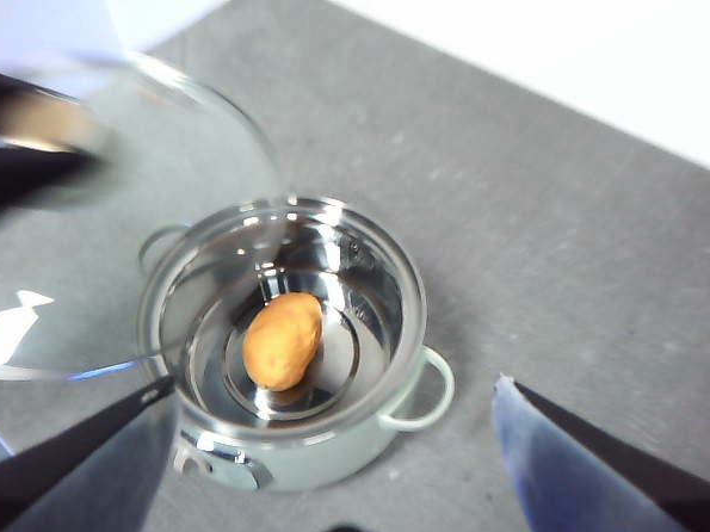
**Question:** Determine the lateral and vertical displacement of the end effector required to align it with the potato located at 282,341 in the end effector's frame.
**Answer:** 4.7cm to the left and 14.0cm down

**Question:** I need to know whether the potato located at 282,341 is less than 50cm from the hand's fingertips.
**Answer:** yes

